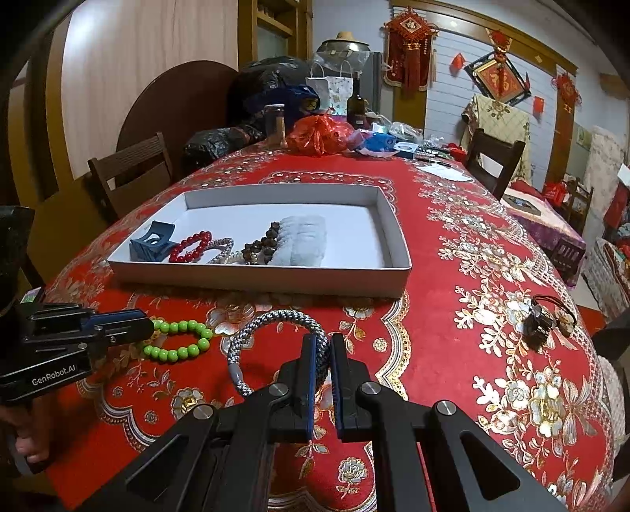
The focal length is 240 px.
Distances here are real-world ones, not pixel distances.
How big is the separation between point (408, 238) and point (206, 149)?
2.869ft

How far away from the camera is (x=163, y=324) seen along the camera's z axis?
18.0 centimetres

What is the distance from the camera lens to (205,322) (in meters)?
0.191

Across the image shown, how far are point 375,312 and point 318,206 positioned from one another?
219mm

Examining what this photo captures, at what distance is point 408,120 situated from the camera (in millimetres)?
2108

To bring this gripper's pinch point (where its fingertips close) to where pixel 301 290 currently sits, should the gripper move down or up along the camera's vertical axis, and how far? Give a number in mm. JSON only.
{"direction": "up", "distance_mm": 28}

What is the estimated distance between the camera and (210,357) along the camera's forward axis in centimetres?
16.6

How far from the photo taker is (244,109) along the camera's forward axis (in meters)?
1.163

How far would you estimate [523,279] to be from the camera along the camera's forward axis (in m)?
0.227

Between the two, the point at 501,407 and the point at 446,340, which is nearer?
the point at 501,407

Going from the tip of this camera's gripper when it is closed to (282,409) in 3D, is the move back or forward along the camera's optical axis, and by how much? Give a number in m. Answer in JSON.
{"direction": "back", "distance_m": 0.055}

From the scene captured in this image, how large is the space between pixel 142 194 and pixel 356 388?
40.58 inches

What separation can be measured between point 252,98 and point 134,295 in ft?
3.017

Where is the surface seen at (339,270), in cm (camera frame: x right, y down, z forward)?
(1.8, -0.7, 19.1)

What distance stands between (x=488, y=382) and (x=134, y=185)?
1.086 metres

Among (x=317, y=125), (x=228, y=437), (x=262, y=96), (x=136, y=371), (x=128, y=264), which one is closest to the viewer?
(x=228, y=437)

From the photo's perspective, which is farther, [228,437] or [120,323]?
[120,323]

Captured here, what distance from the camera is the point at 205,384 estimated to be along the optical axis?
5.80 inches

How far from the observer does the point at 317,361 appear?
11.5 centimetres

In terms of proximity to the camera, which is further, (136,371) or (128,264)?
(128,264)

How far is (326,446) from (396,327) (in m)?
0.108

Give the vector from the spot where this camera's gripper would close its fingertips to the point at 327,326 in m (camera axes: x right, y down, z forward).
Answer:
(0.007, 0.000, 0.060)

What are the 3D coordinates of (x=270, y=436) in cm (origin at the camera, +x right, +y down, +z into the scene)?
(-1.4, 4.8, 6.2)

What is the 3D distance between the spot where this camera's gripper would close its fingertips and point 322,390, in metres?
0.040

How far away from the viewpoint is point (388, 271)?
0.617ft

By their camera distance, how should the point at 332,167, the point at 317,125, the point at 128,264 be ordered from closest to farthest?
1. the point at 128,264
2. the point at 332,167
3. the point at 317,125

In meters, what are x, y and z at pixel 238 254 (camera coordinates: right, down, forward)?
(-0.083, -0.028, 0.250)
